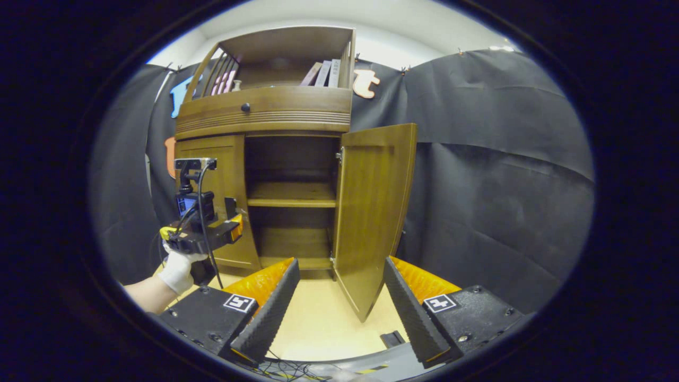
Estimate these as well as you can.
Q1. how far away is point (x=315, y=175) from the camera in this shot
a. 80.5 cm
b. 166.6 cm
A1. a.

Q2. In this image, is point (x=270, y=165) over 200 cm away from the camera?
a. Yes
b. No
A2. b.

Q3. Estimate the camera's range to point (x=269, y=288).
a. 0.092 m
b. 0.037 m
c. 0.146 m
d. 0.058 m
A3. a.

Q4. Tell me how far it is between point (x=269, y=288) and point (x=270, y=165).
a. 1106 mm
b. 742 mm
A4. b.

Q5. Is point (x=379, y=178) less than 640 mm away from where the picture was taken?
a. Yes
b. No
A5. a.

